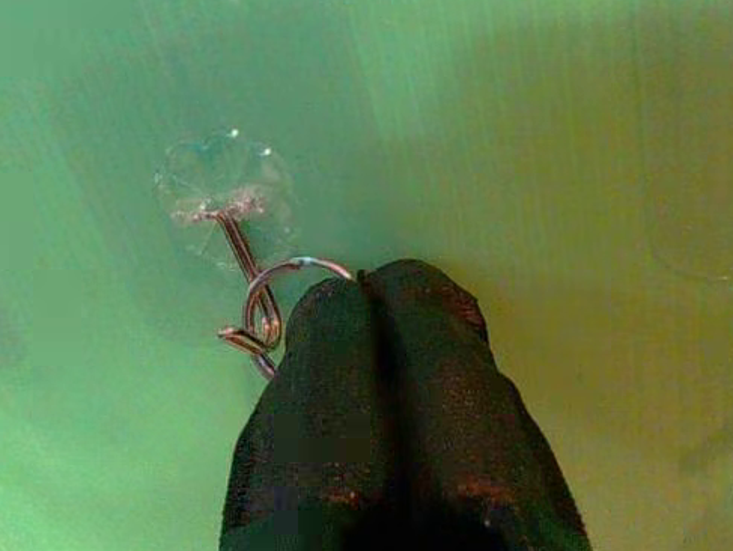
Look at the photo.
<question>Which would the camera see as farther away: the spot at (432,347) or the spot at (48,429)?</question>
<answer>the spot at (48,429)</answer>
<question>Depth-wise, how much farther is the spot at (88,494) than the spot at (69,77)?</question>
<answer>around 55 mm</answer>
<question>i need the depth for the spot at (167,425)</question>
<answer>around 129 mm</answer>
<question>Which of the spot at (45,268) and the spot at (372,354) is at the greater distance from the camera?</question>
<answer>the spot at (45,268)</answer>
